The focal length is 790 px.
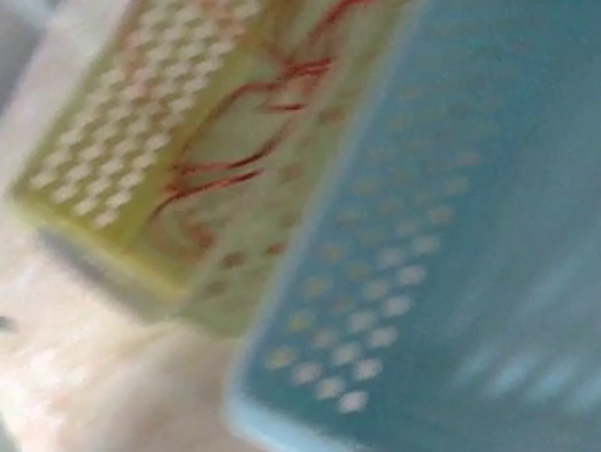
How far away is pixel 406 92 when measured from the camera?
320mm

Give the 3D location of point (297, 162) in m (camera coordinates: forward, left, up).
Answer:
(0.333, 0.001, 0.026)

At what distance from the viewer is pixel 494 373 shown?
30.8cm

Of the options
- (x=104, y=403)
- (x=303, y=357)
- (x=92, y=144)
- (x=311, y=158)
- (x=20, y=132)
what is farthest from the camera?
(x=20, y=132)

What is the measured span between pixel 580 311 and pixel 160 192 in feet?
0.990

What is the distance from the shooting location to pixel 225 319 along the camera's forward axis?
1.108ft

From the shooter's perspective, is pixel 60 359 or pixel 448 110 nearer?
pixel 448 110

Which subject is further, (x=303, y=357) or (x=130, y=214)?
(x=130, y=214)

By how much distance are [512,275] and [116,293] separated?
0.173 metres

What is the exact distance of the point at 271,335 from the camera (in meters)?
0.285

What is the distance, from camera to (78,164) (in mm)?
492

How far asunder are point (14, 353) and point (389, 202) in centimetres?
33.4

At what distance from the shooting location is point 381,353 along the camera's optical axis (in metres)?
0.325

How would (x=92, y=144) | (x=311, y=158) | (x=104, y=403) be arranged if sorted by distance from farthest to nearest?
(x=92, y=144), (x=104, y=403), (x=311, y=158)

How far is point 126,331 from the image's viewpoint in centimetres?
47.4

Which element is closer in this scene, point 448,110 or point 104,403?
point 448,110

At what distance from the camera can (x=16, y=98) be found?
0.760m

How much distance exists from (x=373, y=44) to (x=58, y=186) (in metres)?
0.236

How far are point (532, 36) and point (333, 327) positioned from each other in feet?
0.561

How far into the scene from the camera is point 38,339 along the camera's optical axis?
53.0cm

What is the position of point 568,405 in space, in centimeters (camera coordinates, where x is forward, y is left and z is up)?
(28.3, -10.0, -6.7)

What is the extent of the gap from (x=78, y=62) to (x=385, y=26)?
1.461 ft

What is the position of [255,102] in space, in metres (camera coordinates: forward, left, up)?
(0.508, 0.028, 0.076)
